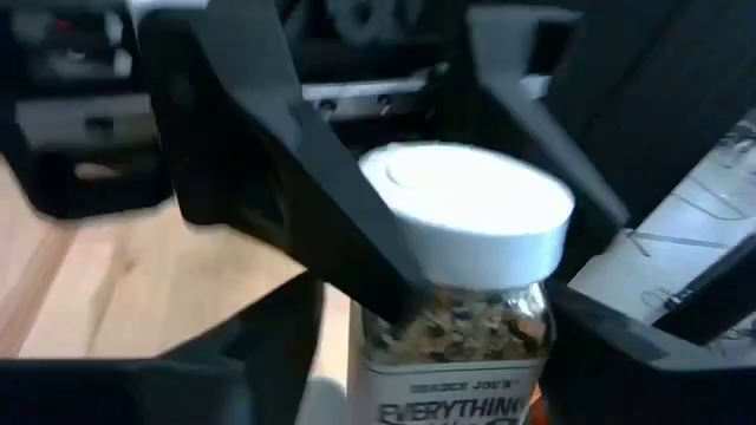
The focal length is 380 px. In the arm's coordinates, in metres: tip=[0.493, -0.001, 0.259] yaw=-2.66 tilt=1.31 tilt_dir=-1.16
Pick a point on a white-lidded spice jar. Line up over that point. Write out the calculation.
White-lidded spice jar: at (444, 371)
Going straight down, the gripper lands at: (417, 279)
Offset right in the picture ≈ 0.001 m
Offset up in the picture ≈ -0.032 m
Picture right, in the arm's axes = (cos(yaw), sin(yaw)) = (cos(-2.66), sin(-2.66)) = (-0.886, -0.463)
Picture up, in the arm's axes = (-sin(yaw), cos(yaw)) = (0.463, -0.886)
Move = offset right × picture right + offset up × picture up = 0.001 × (-0.886, -0.463) + (-0.032) × (0.463, -0.886) = (-0.016, 0.028) m
New position = tip + move = (0.493, -0.001) + (-0.016, 0.028) = (0.477, 0.027) m
Distance to move = √((-0.016)² + 0.028²) = 0.032 m
Already lined up (within 0.02 m)? 0.032 ≥ 0.02, so no
